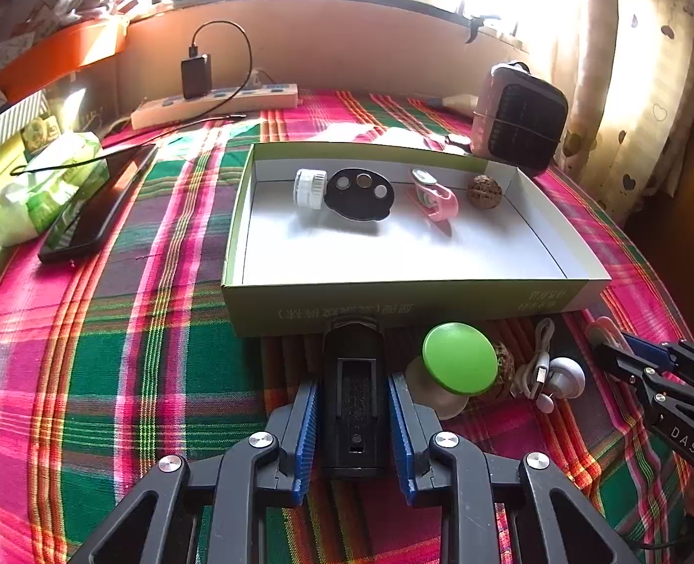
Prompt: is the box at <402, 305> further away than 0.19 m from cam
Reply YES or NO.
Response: NO

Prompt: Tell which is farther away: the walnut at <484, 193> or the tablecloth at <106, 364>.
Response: It would be the walnut.

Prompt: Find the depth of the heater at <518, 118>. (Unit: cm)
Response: Its depth is about 27.3 cm.

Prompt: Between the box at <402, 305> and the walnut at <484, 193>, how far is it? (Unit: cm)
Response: It comes to 15.4 cm.

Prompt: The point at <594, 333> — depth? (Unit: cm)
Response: Maybe 15.6 cm.

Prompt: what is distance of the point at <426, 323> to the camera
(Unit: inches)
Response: I'd estimate 5.8 in.

